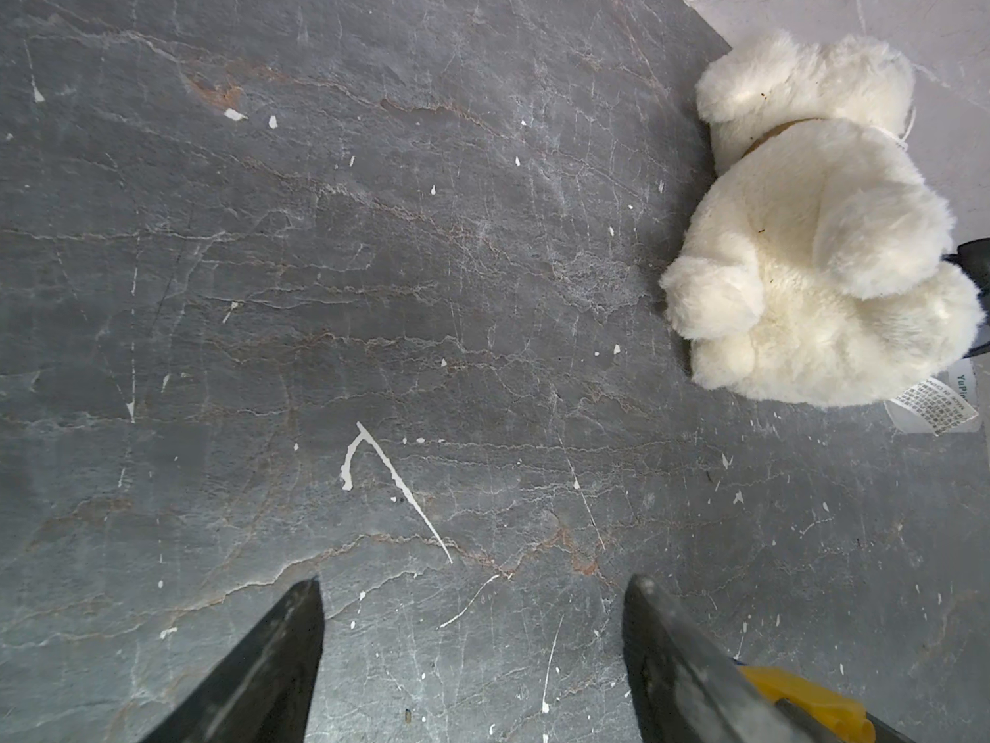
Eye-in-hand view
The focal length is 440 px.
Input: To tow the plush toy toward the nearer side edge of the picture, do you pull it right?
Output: Yes
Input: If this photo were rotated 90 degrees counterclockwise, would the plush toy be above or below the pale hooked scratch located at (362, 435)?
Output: Above
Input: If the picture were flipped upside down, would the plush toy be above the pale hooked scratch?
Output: No
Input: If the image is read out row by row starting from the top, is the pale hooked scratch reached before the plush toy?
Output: No
